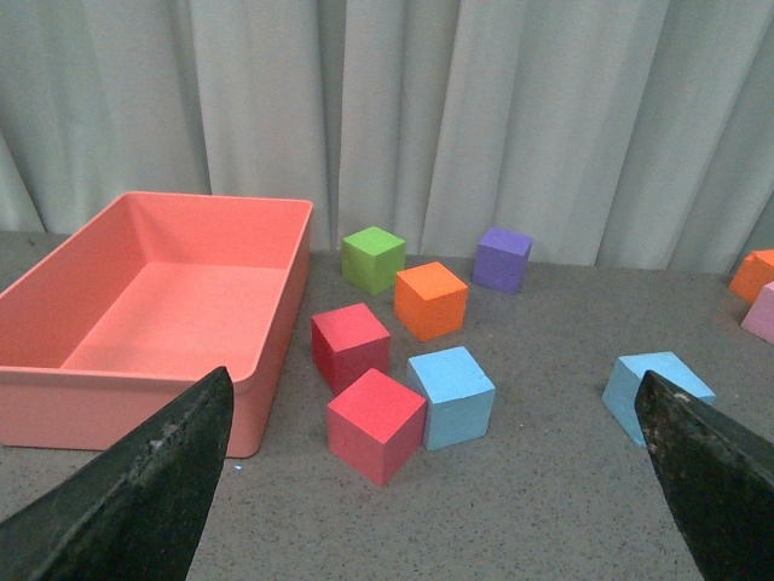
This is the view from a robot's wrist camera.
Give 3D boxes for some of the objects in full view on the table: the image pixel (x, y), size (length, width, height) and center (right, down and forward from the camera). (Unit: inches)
1. pink cube: [375, 425], [2.4, 2.4, 2.3], [-0.3, 4.7, 16.0] in
2. light blue cube: [460, 396], [2.5, 2.4, 2.4], [2.1, 4.0, 17.3] in

